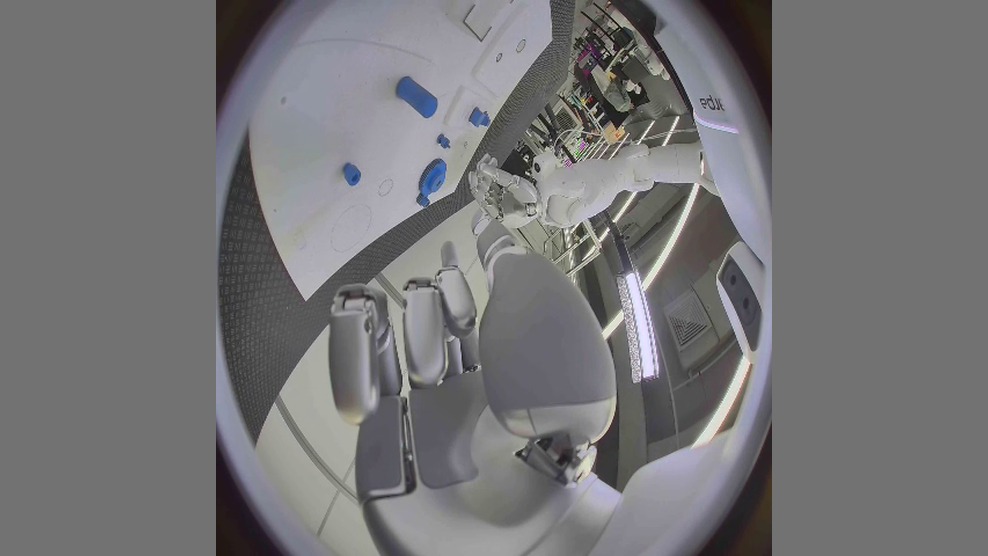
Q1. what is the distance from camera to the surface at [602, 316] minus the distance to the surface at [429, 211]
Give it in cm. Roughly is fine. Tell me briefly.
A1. 138 centimetres farther.

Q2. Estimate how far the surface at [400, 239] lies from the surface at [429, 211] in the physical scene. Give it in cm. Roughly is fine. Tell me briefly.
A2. ~10 centimetres

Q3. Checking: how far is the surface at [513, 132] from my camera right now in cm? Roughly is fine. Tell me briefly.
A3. Roughly 47 centimetres.

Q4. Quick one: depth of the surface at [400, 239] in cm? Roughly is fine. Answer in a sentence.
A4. I'd estimate 33 centimetres.

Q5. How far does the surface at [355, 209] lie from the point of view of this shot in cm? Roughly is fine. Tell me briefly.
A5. Roughly 14 centimetres from the viewpoint.

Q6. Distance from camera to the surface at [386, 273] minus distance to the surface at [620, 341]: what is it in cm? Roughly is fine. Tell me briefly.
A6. Just about -39 centimetres.

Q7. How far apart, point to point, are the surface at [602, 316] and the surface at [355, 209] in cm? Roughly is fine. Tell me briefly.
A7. 239 centimetres or so.

